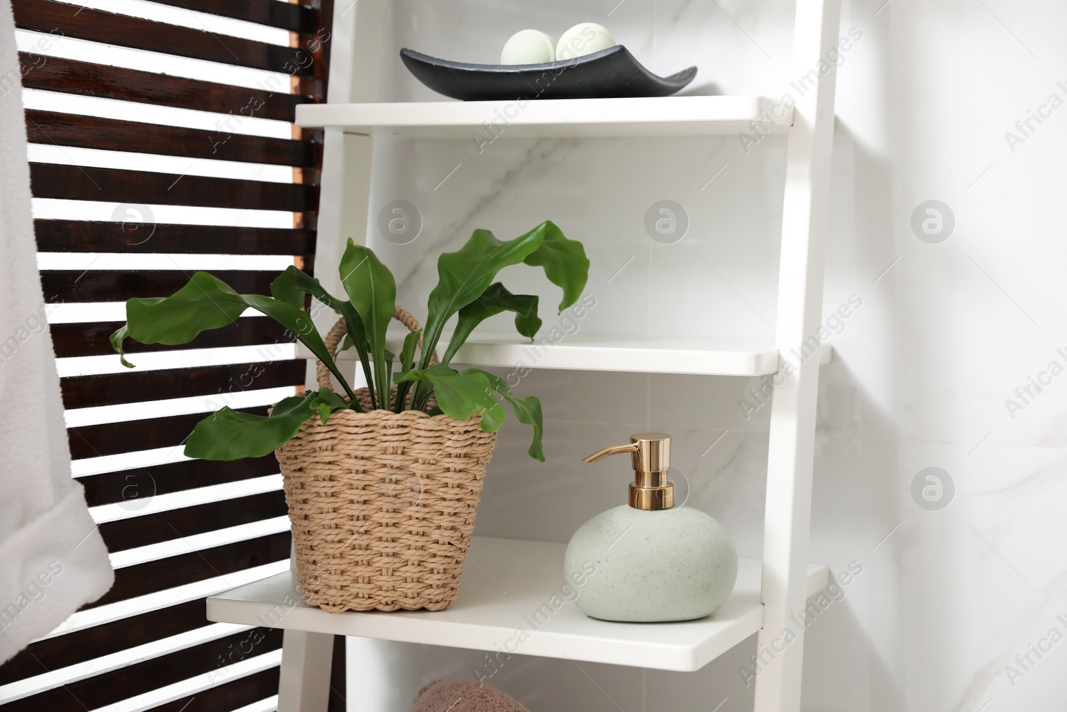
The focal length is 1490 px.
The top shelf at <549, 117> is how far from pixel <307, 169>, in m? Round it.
0.3 m
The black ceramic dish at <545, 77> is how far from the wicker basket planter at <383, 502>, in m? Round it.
0.4 m
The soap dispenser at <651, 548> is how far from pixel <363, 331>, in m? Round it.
0.3 m
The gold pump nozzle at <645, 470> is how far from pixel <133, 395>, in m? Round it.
0.5 m
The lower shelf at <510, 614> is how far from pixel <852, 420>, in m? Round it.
0.4 m
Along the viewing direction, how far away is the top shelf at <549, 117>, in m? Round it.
1.2 m
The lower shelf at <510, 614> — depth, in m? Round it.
1.2 m
